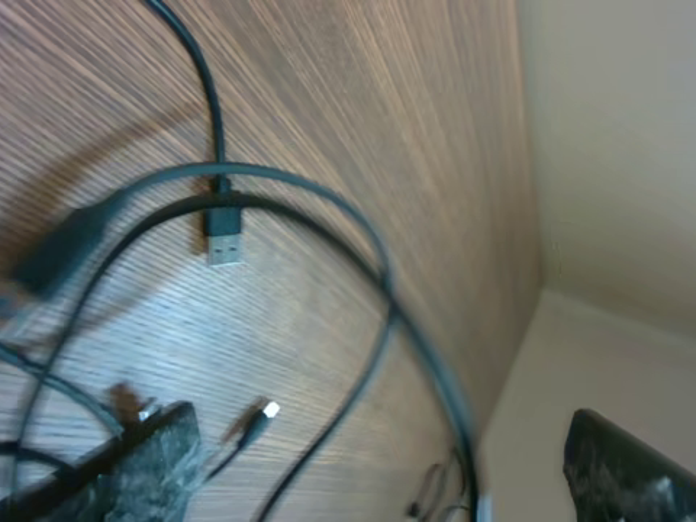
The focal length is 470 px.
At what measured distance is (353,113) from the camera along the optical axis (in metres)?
0.246

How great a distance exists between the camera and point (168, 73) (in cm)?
16.0

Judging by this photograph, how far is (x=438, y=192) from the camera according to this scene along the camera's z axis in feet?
1.189

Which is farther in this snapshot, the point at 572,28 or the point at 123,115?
the point at 572,28

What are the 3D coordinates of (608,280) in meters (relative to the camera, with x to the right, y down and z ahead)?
(0.434, 0.033, 0.747)

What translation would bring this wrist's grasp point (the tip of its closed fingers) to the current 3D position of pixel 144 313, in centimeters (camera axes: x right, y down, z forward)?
(-8.2, -1.4, 8.6)

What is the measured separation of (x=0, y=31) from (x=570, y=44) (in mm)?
418

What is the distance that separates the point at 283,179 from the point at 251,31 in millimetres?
62

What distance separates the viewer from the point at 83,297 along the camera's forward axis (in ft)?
0.526

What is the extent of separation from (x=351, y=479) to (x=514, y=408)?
573 mm

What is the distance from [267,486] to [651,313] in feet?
2.473

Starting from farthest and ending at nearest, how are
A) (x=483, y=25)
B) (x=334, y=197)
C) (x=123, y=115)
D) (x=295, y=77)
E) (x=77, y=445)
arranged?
(x=483, y=25) > (x=334, y=197) > (x=295, y=77) > (x=77, y=445) > (x=123, y=115)

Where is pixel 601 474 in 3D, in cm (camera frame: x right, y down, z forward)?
(4.3, 3.7, 7.6)

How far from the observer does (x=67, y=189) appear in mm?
146

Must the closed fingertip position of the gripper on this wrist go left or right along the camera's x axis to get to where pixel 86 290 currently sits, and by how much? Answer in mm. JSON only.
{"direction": "left", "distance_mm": 92}

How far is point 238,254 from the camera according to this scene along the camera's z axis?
21.0 cm

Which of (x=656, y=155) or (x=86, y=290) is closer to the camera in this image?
(x=86, y=290)

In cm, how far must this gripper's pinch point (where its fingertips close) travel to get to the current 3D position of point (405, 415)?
38.1

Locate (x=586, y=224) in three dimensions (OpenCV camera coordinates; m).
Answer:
(0.339, -0.053, 0.640)

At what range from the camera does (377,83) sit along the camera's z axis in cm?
25.5

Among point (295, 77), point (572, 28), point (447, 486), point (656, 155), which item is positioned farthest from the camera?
point (447, 486)

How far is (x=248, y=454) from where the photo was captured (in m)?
0.262

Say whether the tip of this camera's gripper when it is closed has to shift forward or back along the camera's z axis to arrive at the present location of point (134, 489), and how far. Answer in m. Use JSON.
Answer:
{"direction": "back", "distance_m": 0.021}

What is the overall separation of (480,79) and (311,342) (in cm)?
24.4

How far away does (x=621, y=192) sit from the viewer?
21.33 inches

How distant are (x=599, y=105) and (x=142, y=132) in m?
0.440

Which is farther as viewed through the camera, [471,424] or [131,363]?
[471,424]
